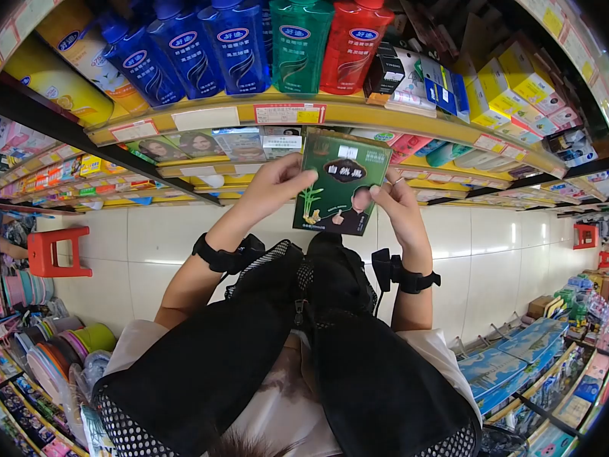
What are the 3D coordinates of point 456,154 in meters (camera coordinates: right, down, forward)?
(0.368, -0.175, 0.457)

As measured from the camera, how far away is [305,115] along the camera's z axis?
0.289 metres

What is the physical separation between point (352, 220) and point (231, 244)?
0.162m

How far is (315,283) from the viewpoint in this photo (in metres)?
0.403

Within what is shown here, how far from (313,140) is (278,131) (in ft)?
0.769

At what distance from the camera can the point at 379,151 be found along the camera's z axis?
24.8 centimetres

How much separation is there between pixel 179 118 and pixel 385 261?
36.2 cm

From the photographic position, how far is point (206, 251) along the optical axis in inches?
11.05

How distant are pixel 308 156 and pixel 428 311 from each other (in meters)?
0.287

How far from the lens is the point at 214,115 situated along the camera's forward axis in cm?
27.3

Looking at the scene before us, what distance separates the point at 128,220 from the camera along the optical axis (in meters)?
1.165

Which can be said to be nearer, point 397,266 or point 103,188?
point 397,266

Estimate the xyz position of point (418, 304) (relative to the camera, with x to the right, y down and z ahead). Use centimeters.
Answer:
(17.1, 11.3, 30.9)

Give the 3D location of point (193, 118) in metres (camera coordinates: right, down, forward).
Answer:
(-0.151, -0.152, 0.270)

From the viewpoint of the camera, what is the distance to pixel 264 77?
0.240m

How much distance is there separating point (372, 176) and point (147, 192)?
85.5 centimetres

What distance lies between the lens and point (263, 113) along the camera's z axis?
11.09 inches

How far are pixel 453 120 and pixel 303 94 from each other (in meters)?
0.234

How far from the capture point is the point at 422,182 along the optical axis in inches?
32.81
